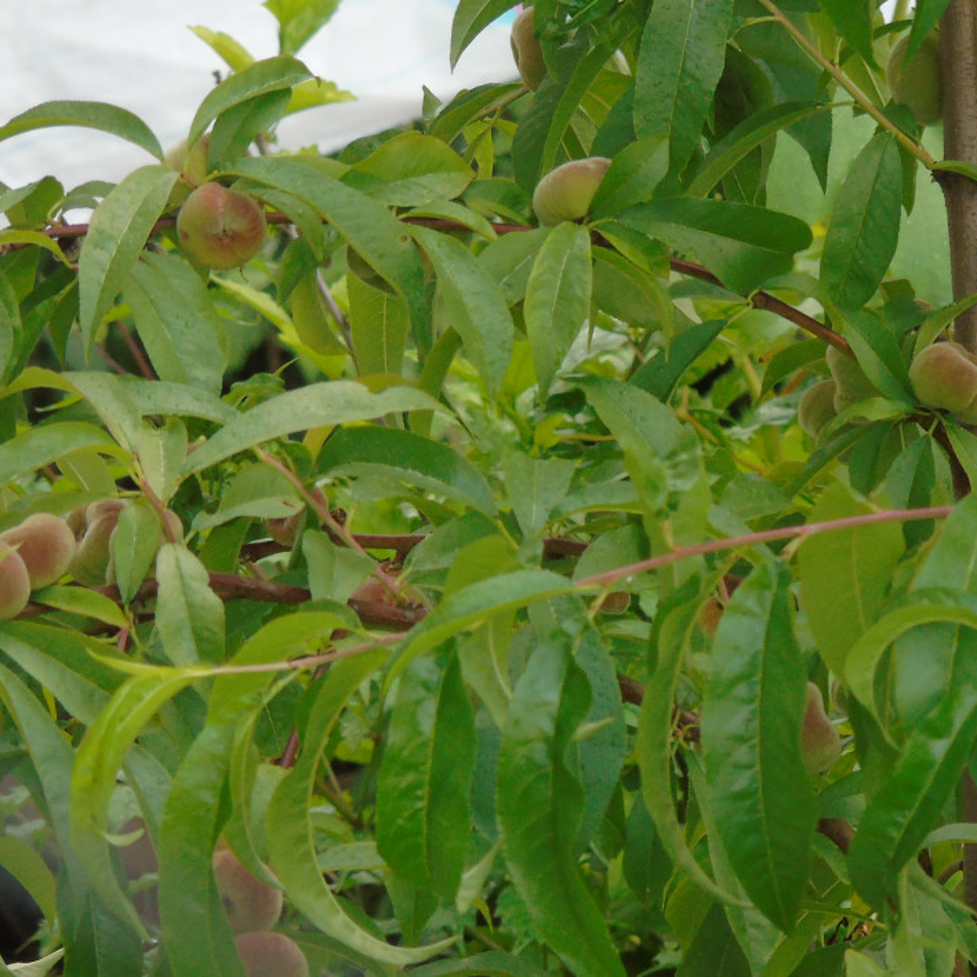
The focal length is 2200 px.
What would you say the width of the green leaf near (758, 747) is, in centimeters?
3.3 centimeters
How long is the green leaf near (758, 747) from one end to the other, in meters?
0.127 meters
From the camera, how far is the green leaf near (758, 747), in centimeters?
77.9 centimeters
